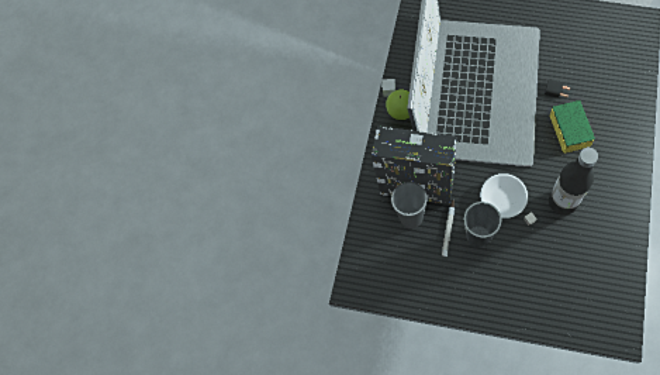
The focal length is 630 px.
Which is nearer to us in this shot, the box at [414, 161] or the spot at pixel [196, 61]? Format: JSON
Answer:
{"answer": "box at [414, 161]"}
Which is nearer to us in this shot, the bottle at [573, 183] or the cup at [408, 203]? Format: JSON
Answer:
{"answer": "bottle"}
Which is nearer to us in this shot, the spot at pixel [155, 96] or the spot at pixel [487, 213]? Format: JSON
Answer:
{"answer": "spot at pixel [487, 213]"}
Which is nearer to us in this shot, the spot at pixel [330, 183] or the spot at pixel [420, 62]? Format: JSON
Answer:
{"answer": "spot at pixel [420, 62]"}
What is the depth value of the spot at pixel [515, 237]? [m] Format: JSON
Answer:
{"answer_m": 1.21}
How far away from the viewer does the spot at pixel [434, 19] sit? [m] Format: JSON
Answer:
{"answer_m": 1.31}
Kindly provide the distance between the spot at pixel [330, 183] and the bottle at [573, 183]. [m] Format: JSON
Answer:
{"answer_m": 1.12}
